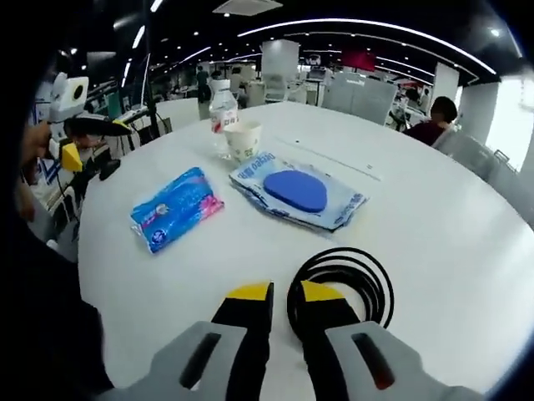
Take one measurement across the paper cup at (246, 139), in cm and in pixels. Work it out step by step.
Physical span ≈ 6.3 cm
Edge pixels: (228, 145), (260, 136)
Span in pixels = √((260 − 228)² + (145 − 136)²) = 33 px
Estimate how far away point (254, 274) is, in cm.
18.9
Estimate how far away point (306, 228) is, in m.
0.242
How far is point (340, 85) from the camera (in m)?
0.932
